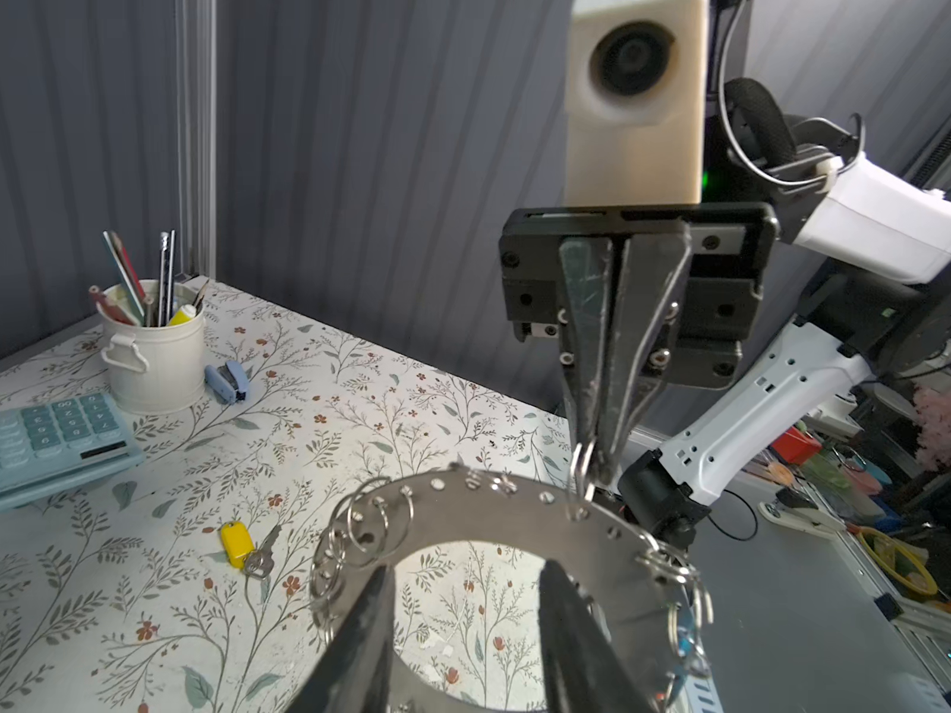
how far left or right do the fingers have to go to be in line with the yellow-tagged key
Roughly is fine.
left by 221 mm

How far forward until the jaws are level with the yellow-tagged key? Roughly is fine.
216 mm

